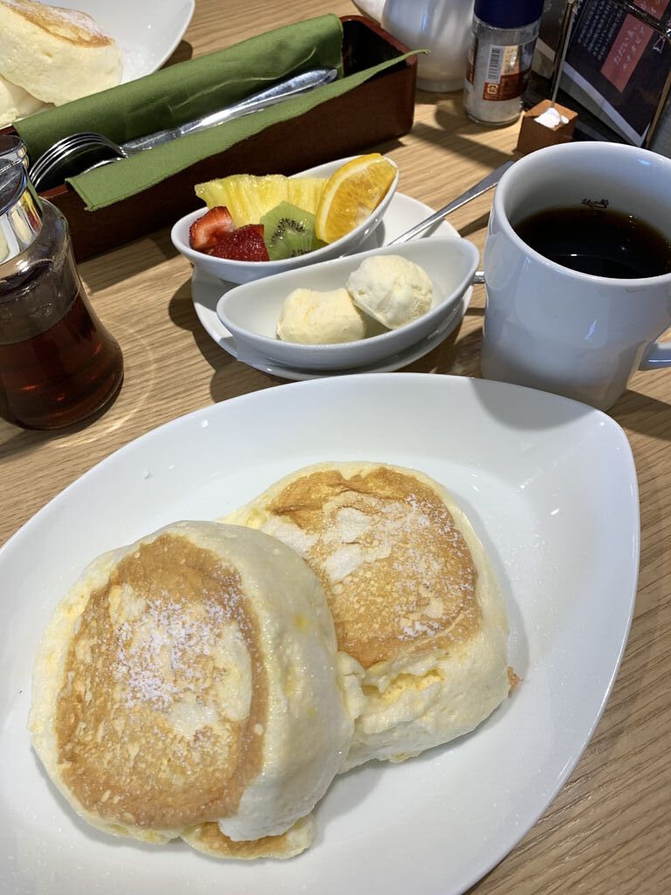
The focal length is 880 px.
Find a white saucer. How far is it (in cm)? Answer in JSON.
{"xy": [382, 235], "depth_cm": 49.1}
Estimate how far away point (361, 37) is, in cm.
54.9
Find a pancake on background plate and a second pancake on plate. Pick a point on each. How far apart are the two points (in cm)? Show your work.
Pancake on background plate: pixel (193, 694), depth ≈ 31.4 cm
Second pancake on plate: pixel (396, 599), depth ≈ 33.5 cm
Gap in the image plane ≈ 8.0 cm
Depth gap = 33.5 - 31.4 = 2.1 cm
Total distance = √(gap in the image plane² + depth gap²) = √(8.0² + 2.1²) = 8.3 cm
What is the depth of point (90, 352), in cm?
42.6
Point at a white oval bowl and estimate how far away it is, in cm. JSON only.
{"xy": [331, 275], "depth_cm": 44.2}
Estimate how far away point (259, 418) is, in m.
0.40
